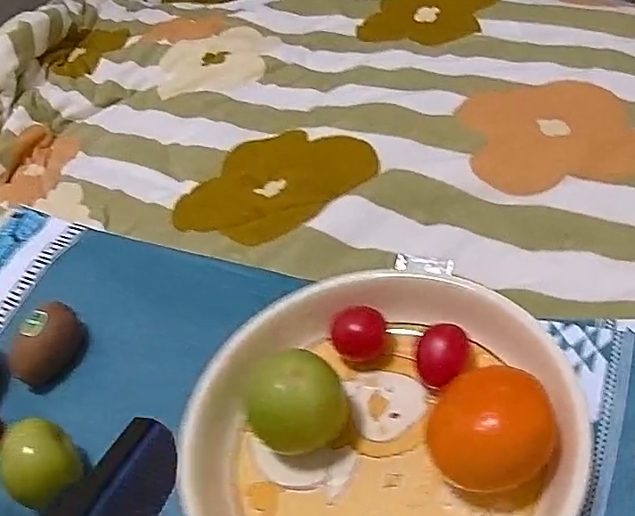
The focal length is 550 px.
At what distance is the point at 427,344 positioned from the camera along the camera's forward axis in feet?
0.918

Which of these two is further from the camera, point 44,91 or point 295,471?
point 44,91

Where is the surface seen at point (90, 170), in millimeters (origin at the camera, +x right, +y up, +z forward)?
(-434, 163, 964)

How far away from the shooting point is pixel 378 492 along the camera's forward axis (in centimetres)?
25.4

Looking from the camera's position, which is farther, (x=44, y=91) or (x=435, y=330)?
(x=44, y=91)

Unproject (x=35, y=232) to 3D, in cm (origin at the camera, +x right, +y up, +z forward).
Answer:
(-29.3, 2.7, 51.0)

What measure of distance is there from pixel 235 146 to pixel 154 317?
1.775ft

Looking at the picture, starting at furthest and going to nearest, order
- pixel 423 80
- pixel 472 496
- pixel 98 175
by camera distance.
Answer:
1. pixel 98 175
2. pixel 423 80
3. pixel 472 496

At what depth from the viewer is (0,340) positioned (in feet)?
1.351

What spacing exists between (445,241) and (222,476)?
0.438 m

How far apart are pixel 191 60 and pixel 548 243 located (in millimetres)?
860

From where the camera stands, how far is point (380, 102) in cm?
84.7

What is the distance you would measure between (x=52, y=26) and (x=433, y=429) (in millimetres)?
1360

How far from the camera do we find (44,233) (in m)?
0.504

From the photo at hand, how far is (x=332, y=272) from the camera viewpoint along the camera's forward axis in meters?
0.620

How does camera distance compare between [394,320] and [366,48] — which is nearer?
[394,320]

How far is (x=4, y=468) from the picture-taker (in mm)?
270

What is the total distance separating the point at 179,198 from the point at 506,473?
0.710 m

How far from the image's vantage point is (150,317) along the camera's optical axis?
38.8 centimetres

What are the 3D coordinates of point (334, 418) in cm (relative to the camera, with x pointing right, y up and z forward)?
(0.7, -7.7, 25.7)

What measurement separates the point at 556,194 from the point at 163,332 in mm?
503

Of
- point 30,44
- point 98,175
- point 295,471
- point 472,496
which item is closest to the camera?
point 472,496

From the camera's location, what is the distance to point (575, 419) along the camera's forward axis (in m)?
0.225
